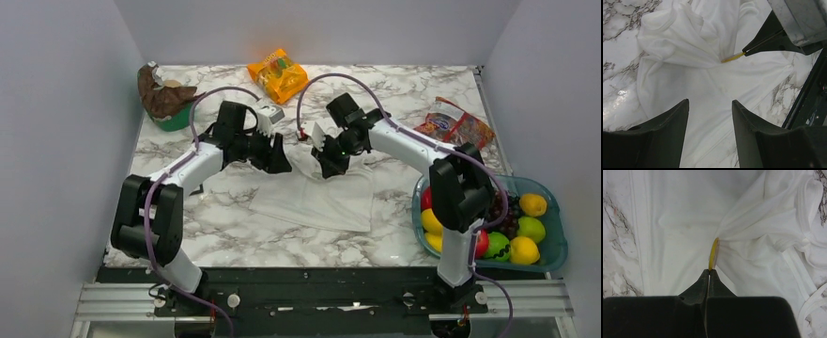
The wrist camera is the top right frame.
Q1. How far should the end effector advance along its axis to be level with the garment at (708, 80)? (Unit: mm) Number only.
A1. 88

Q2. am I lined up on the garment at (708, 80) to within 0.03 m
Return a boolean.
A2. false

